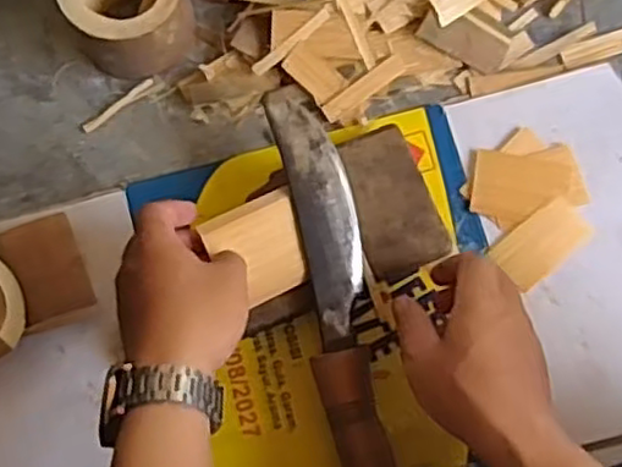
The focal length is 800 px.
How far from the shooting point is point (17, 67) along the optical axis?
0.657m

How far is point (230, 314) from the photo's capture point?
1.516 feet

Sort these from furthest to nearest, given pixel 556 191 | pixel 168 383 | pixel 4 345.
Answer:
pixel 556 191
pixel 4 345
pixel 168 383

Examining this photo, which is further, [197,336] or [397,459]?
[397,459]

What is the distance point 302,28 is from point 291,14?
0.015 m

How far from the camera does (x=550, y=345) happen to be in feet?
1.881

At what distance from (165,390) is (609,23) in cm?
47.4

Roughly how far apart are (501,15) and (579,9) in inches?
2.60

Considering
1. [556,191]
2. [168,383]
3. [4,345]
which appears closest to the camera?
[168,383]

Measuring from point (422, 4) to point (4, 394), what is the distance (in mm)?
431

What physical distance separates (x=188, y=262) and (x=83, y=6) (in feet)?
0.782

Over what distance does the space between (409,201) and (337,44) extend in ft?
0.453

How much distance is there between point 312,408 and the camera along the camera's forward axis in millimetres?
577

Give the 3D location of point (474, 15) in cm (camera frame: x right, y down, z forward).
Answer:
(12.9, -17.2, 63.8)

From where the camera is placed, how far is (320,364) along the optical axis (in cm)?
54.6

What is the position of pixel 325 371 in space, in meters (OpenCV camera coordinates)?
(0.010, 0.094, 0.544)

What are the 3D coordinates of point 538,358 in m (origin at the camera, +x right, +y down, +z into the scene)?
(0.134, 0.074, 0.473)

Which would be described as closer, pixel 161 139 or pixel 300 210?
pixel 300 210

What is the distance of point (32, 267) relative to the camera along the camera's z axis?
22.05 inches

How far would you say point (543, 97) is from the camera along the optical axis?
63.2 centimetres

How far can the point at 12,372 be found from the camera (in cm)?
58.5

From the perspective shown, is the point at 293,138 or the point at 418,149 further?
the point at 418,149

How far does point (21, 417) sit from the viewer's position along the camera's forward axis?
577mm
